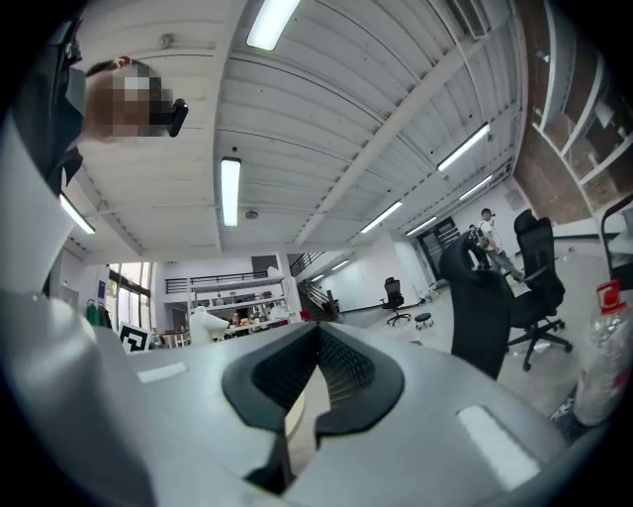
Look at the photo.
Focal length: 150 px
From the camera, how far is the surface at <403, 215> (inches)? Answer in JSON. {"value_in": 167.0}
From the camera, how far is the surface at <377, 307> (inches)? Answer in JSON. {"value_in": 188.5}
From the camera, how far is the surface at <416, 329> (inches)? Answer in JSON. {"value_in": 98.5}
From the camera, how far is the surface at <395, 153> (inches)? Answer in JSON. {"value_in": 79.2}
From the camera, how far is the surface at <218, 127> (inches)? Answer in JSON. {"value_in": 41.6}
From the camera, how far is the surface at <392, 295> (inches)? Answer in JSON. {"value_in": 135.8}
